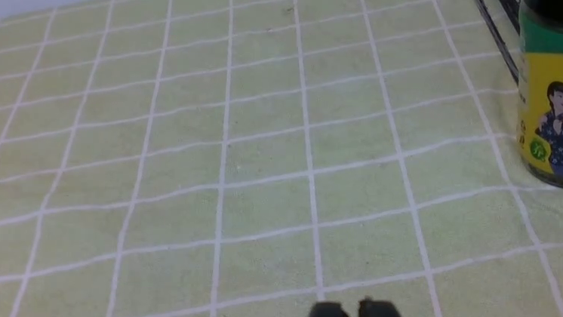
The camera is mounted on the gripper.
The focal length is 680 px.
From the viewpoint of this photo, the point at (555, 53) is 27 centimetres away.
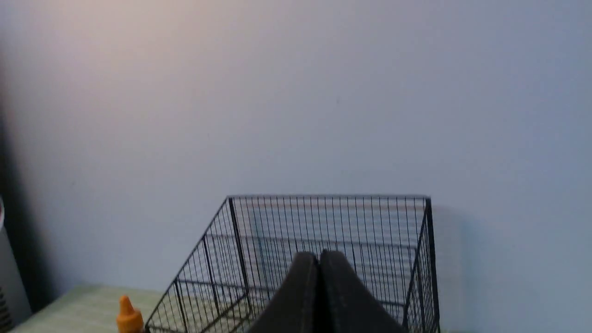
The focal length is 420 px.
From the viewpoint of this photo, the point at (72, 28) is 84 centimetres away.
